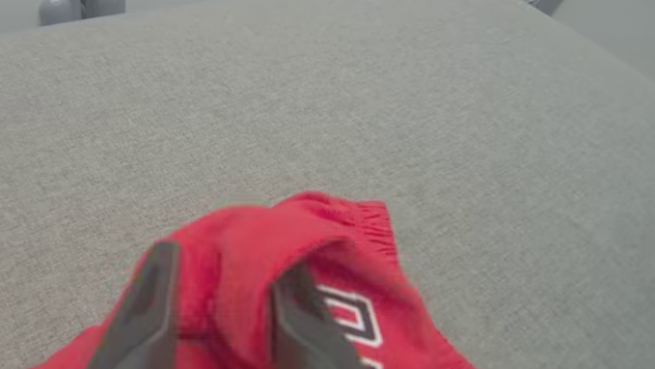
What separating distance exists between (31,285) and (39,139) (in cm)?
8.4

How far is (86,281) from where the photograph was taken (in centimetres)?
16.6

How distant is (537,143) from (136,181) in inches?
10.16

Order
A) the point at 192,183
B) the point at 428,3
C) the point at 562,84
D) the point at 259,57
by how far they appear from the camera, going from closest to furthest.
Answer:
the point at 192,183
the point at 259,57
the point at 562,84
the point at 428,3

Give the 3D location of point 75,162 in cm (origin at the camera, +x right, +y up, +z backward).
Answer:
(-11.7, 1.1, -20.5)

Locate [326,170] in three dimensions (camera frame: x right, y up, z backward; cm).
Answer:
(-0.1, 0.7, -25.3)

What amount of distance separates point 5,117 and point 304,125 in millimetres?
160

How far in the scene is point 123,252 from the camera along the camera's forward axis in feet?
0.589

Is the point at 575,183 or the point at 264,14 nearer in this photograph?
the point at 575,183

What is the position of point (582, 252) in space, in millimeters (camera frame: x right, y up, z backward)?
(133, -37, -276)

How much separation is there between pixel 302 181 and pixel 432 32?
0.794 ft

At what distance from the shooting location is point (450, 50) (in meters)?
0.406

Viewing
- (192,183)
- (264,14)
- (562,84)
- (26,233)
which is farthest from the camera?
(562,84)

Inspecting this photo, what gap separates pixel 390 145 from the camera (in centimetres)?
28.7

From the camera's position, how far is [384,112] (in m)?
0.310

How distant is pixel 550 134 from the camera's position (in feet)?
1.157

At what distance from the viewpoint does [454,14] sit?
475 mm

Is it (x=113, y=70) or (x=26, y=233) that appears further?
(x=113, y=70)

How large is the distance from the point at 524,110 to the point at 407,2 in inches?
6.57

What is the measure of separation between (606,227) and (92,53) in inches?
12.56

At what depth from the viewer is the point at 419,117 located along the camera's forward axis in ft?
1.044

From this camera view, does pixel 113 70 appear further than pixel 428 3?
No

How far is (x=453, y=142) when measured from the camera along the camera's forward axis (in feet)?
1.012
